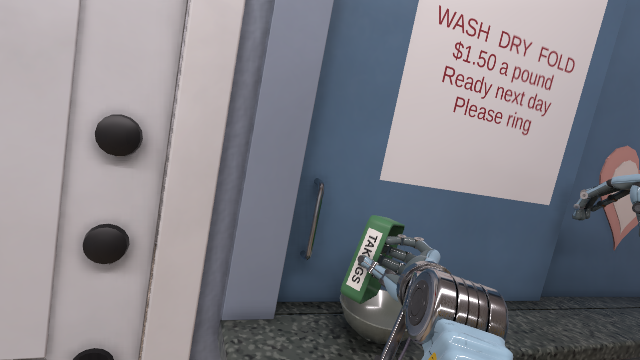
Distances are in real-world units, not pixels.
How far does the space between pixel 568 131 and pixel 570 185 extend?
143 millimetres

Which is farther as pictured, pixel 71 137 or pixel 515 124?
pixel 515 124

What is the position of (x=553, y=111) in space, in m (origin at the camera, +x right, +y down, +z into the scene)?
(0.547, -0.161, 0.832)

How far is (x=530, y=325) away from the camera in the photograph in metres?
0.801

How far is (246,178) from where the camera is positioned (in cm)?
55.3

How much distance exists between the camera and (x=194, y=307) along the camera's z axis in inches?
22.37

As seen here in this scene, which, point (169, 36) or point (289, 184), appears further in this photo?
point (289, 184)

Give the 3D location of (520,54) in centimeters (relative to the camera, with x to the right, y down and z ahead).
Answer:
(43.1, -27.0, 76.3)

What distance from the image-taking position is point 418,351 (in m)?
0.609

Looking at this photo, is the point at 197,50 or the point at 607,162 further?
the point at 607,162

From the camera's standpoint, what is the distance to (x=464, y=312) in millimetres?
292

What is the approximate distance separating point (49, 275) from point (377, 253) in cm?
47.5

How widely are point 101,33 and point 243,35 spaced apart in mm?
187

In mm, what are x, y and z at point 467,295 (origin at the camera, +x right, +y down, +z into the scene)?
(125, 98, 300)

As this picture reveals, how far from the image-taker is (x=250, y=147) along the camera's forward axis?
1.795ft

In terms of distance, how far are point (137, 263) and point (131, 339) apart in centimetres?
12.8

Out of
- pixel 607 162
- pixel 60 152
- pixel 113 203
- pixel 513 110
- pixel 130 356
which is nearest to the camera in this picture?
pixel 60 152

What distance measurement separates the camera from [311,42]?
21.59 inches

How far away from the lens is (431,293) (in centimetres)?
30.2

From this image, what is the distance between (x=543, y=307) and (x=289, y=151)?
818 mm

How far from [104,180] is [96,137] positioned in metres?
0.064

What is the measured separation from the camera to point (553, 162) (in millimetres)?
865

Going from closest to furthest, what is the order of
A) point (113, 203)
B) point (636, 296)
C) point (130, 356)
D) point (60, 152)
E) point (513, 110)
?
point (60, 152)
point (113, 203)
point (130, 356)
point (513, 110)
point (636, 296)
